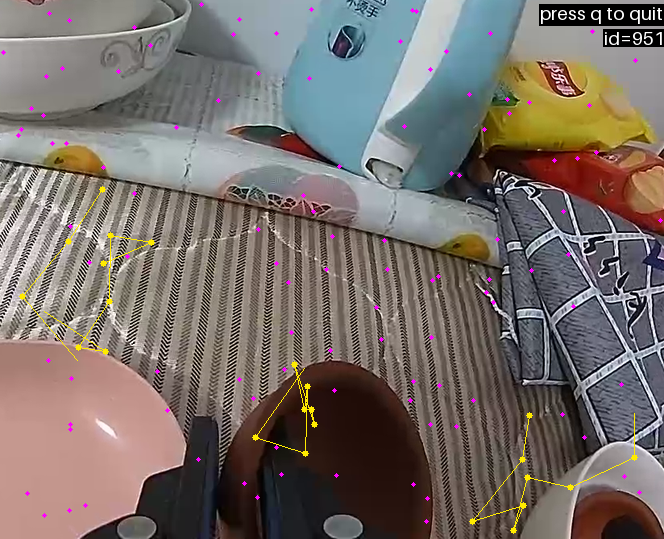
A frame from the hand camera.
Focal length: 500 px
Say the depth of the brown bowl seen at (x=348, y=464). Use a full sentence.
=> Judging by eye, the brown bowl seen at (x=348, y=464) is 13.5 centimeters from the camera.
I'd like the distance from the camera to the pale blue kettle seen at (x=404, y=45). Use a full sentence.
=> The range from the camera to the pale blue kettle seen at (x=404, y=45) is 26.8 centimeters.
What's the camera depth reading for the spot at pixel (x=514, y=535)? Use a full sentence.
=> The spot at pixel (x=514, y=535) is at a depth of 22.1 centimeters.
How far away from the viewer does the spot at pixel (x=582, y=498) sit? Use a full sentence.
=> The range from the camera to the spot at pixel (x=582, y=498) is 20.6 centimeters.
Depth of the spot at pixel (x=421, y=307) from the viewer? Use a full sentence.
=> Measured from the camera, the spot at pixel (x=421, y=307) is 29.3 centimeters away.
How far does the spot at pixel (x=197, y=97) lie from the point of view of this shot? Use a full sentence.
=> The spot at pixel (x=197, y=97) is at a depth of 34.8 centimeters.
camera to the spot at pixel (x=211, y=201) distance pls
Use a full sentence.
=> Along the camera's viewing axis, the spot at pixel (x=211, y=201) is 28.1 centimeters out.
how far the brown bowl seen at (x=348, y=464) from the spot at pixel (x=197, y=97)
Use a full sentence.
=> A straight line from the brown bowl seen at (x=348, y=464) to the spot at pixel (x=197, y=97) would be 30.1 centimeters long.
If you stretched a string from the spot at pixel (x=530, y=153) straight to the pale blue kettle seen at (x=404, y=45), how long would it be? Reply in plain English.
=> Straight-line distance, the spot at pixel (x=530, y=153) to the pale blue kettle seen at (x=404, y=45): 18.8 centimeters.
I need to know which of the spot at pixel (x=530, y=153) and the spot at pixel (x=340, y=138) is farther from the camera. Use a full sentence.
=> Between the spot at pixel (x=530, y=153) and the spot at pixel (x=340, y=138), the more distant from the lens is the spot at pixel (x=530, y=153).
